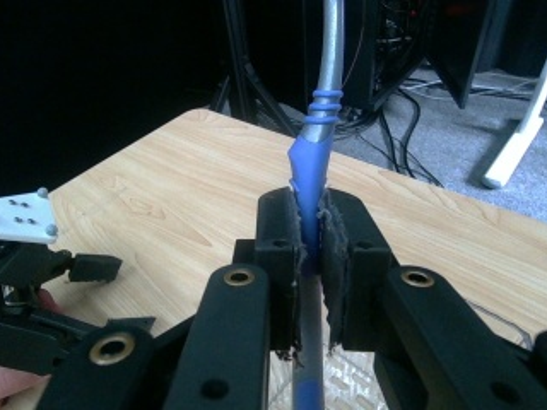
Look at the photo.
A straight line from the blue-handled utensil at (x=310, y=161) to point (x=132, y=77) would be 121.5 centimeters long.
Of point (x=532, y=159) and the blue-handled utensil at (x=310, y=161), the more distant from the viewpoint is point (x=532, y=159).
The camera's distance to point (x=503, y=96) comes out to 172.6 centimeters.
Of point (x=137, y=108) and point (x=26, y=176), the more remote from the camera is point (x=137, y=108).
